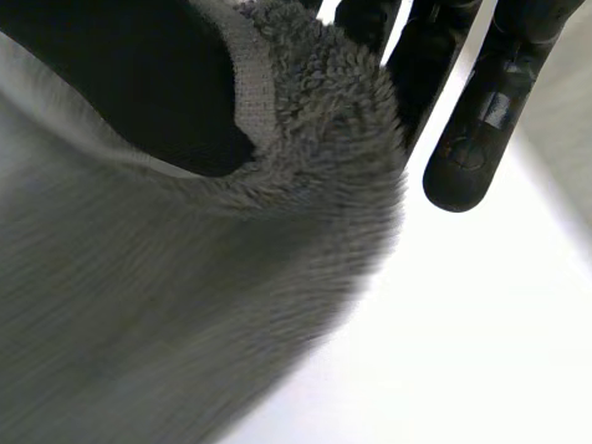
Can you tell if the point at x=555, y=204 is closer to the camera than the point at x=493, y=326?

no

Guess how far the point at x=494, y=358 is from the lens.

0.383 metres

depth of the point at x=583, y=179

0.560 metres

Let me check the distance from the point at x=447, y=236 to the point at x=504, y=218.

0.119 metres

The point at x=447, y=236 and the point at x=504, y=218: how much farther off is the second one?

0.081 metres

